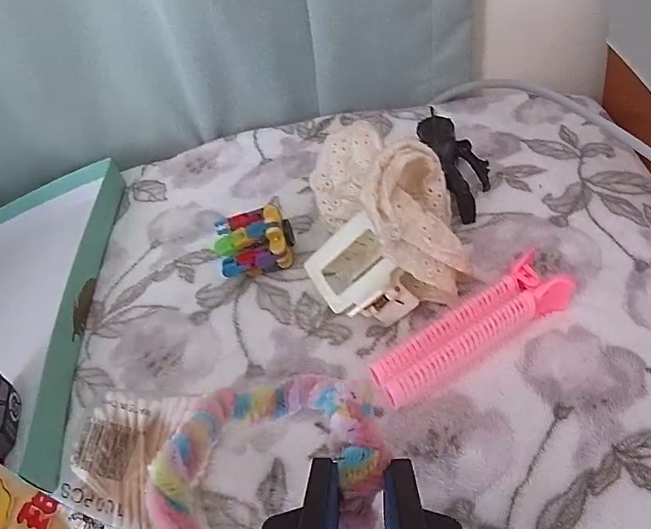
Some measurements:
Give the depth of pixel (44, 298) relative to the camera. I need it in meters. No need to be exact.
0.35
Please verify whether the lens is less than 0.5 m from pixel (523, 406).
yes
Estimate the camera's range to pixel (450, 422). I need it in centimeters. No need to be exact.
21
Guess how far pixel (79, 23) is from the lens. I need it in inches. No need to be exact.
13
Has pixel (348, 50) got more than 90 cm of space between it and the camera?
no
